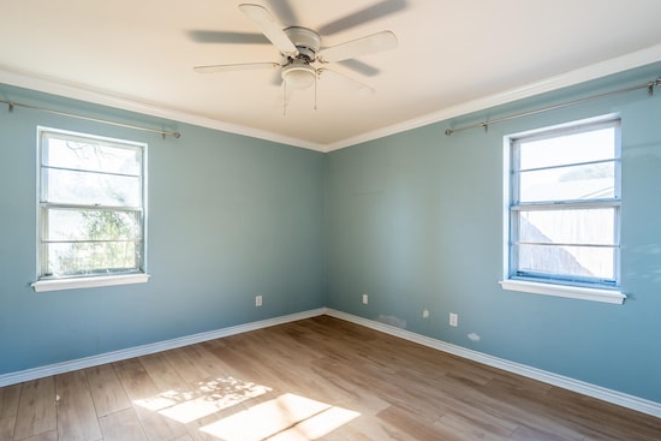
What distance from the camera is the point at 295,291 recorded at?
14.7ft

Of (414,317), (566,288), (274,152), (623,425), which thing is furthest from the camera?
(274,152)

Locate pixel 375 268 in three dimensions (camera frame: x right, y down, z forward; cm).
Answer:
(58, 62, 409)

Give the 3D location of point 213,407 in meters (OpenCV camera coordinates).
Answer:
(-0.84, 1.35, 2.31)

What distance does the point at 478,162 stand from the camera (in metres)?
3.12

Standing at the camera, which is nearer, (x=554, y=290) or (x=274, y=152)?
(x=554, y=290)

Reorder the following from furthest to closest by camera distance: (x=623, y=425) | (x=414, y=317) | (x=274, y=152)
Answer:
(x=274, y=152) → (x=414, y=317) → (x=623, y=425)

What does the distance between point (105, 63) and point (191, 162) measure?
4.11ft

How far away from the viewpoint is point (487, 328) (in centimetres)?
300

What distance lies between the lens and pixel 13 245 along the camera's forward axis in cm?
272

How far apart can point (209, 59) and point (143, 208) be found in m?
1.73

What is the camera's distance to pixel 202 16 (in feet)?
6.43

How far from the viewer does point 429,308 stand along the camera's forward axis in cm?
347

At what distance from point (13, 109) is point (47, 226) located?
3.20 ft

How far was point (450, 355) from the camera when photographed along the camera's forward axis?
319 centimetres

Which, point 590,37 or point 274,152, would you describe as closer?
point 590,37

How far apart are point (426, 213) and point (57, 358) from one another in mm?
3725

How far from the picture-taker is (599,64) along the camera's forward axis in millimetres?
2396

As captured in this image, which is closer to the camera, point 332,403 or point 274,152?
point 332,403

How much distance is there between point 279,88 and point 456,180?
1.93m

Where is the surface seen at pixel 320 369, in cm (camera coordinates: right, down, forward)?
(-9, 137, 293)

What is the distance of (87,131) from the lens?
3053mm

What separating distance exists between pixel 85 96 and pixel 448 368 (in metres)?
4.10
